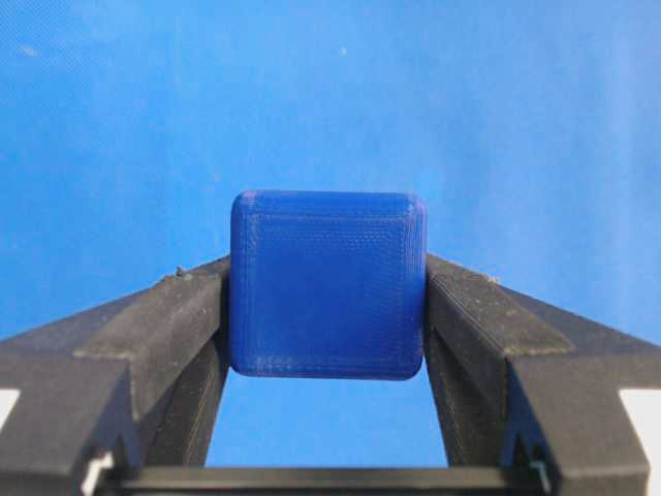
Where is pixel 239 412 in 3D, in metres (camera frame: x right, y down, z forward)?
(-0.033, 0.070, 0.272)

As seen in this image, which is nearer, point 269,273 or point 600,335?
point 600,335

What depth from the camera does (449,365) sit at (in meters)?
0.133

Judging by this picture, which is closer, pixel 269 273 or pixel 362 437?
pixel 269 273

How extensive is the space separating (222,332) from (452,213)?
152 millimetres

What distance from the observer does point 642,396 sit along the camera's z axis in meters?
0.088

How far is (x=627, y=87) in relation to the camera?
27.1cm

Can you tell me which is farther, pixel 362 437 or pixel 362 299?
pixel 362 437

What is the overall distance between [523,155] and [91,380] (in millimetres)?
222

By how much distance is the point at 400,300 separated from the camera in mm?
132

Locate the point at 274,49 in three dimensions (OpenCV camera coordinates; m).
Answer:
(-0.018, -0.079, 0.268)

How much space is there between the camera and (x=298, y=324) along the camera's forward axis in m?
0.132

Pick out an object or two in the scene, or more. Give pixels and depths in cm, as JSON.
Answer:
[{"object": "blue block", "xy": [327, 284], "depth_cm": 13.2}]

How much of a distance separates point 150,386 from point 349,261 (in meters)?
0.048

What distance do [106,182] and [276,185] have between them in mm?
69

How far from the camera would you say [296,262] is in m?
0.132

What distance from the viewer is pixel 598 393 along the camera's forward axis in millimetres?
88

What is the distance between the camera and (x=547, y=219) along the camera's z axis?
0.273 m
